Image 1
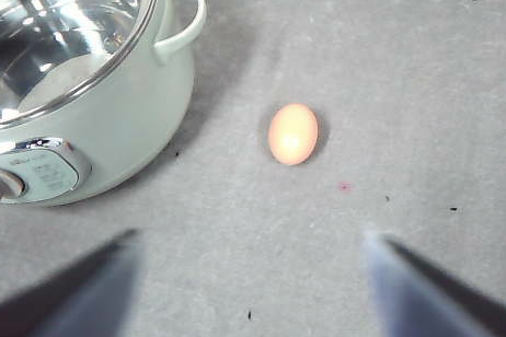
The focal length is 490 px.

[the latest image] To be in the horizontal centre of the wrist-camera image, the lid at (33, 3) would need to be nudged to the right.
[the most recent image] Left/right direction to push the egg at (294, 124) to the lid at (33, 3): left.
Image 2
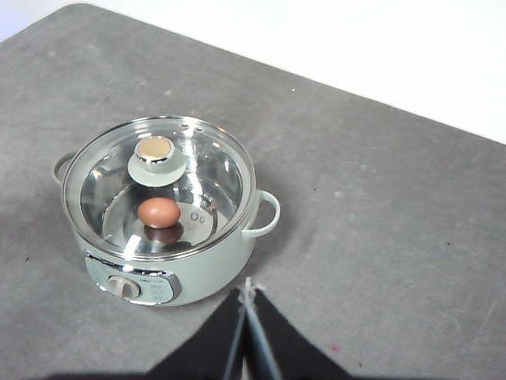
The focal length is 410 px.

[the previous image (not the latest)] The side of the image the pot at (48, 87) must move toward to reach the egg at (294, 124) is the right.
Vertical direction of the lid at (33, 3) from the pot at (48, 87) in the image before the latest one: up
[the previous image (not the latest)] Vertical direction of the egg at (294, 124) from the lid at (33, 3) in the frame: down
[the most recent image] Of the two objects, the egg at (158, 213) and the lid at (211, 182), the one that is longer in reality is the lid.
